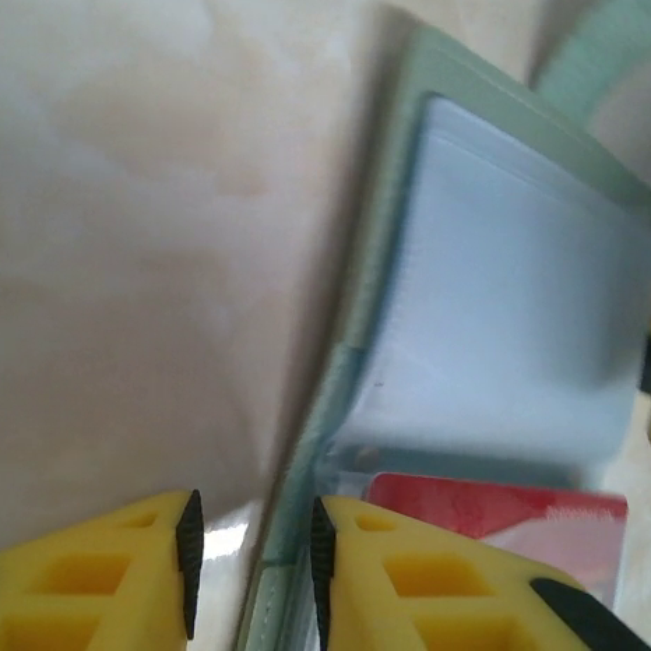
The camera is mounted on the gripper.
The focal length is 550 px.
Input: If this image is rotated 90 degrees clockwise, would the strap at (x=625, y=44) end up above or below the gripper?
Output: below
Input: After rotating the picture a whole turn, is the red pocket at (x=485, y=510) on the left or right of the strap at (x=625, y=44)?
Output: left
